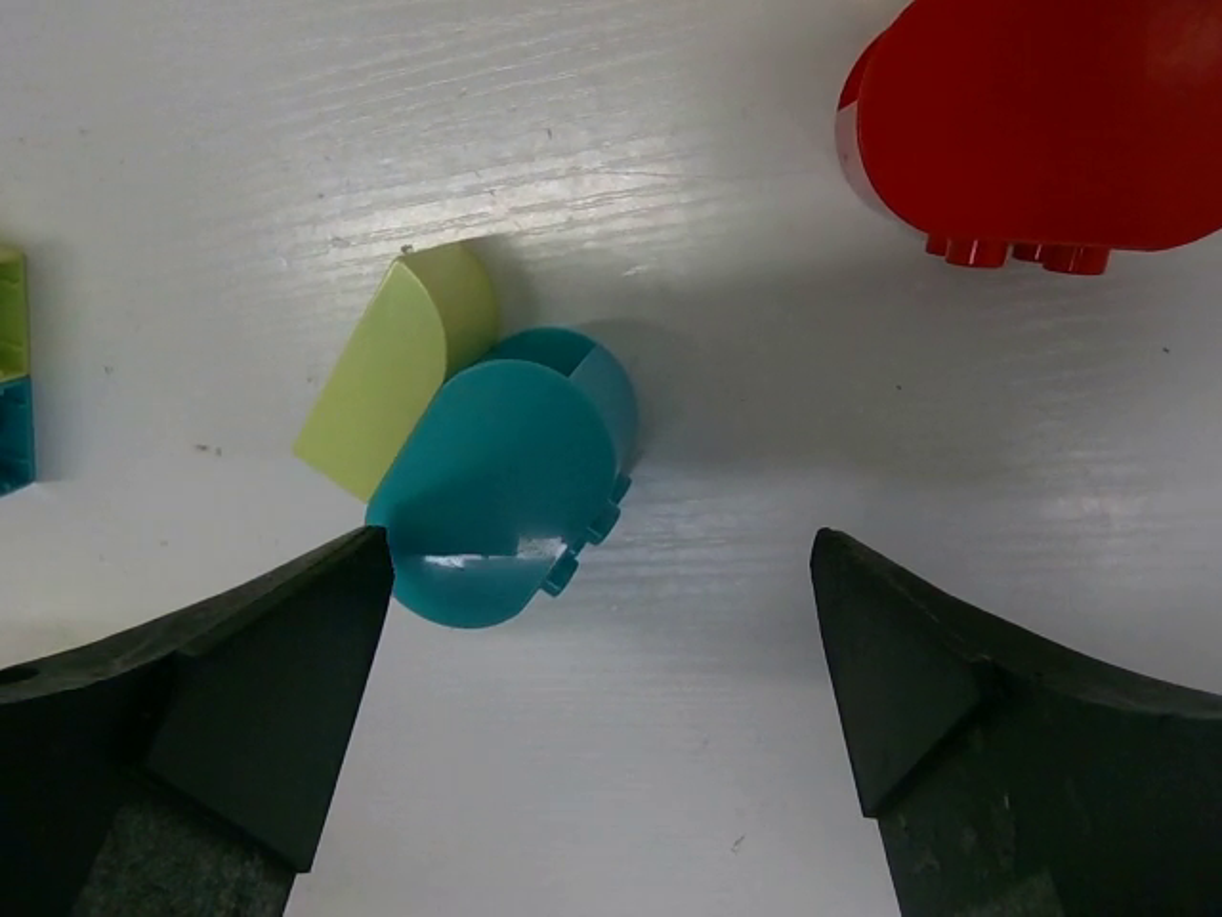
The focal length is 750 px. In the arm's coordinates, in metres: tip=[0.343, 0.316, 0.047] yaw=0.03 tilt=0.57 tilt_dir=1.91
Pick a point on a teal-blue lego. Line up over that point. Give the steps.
Teal-blue lego: pixel (506, 478)
Spot straight below the gripper: (599, 547)
Gap right in the picture ≈ -0.017 m
Gap up in the picture ≈ 0.016 m
Picture right, in the arm's axes = (cos(yaw), sin(yaw)) = (cos(0.03), sin(0.03)) = (1.000, 0.030)
Picture up, in the arm's axes = (-sin(yaw), cos(yaw)) = (-0.030, 1.000)
Move = gap right * picture right + gap up * picture up = -0.017 * (1.000, 0.030) + 0.016 * (-0.030, 1.000) = (-0.017, 0.015) m
Target = tip + move = (0.343, 0.316) + (-0.017, 0.015) = (0.326, 0.331) m
Distance to move = sqrt((-0.017)^2 + 0.015^2) = 0.023 m
Already lined up (within 0.02 m)? 0.023 >= 0.02, so no
